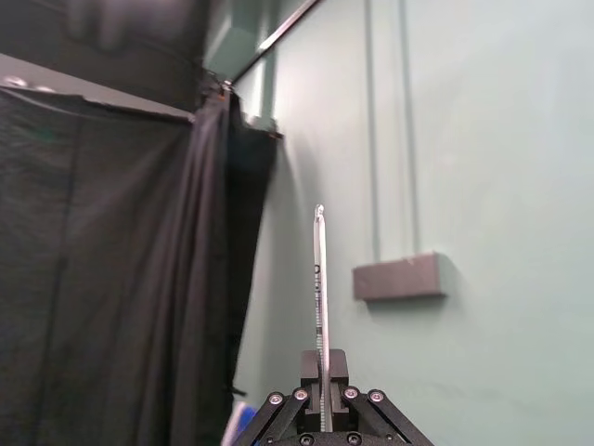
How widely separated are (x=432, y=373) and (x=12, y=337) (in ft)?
3.826

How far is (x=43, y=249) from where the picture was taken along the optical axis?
1143mm

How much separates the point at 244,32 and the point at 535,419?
206.7 cm

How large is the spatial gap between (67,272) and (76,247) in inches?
3.30

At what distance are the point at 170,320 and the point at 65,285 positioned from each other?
0.360 metres

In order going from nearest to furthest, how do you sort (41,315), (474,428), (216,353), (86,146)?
(474,428) → (216,353) → (41,315) → (86,146)

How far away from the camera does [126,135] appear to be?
1326 mm

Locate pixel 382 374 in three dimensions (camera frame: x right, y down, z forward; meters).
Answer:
(0.197, 0.350, 0.874)

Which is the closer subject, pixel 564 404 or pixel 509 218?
pixel 564 404

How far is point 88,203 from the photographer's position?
1220 millimetres

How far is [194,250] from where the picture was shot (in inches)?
44.60

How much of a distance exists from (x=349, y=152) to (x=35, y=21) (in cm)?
267.9

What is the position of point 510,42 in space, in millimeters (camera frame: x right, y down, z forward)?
(424, -376, 729)

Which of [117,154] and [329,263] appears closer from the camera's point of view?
[329,263]

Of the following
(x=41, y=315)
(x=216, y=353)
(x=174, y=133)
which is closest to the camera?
(x=216, y=353)

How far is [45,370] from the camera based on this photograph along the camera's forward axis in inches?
42.52

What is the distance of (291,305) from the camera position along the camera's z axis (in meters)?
1.259

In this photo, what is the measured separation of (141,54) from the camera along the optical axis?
277.0 centimetres

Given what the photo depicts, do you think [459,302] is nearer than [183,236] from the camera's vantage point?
Yes

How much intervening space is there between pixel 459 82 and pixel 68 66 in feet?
9.033

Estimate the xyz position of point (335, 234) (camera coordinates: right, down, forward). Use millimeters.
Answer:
(106, 17, 1119)

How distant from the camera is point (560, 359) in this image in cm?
57.6

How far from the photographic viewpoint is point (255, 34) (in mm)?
1980
